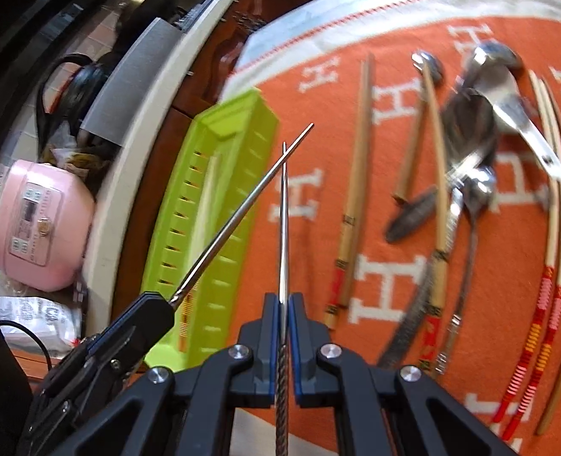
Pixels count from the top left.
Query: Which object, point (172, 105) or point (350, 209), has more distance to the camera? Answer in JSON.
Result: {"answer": "point (172, 105)"}
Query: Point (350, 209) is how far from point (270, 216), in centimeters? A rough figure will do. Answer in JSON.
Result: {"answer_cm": 8}
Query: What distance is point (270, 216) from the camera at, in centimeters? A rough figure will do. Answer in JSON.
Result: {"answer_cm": 23}
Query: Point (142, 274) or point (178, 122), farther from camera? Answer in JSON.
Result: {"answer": "point (178, 122)"}
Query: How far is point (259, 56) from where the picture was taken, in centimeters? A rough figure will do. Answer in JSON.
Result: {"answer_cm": 36}
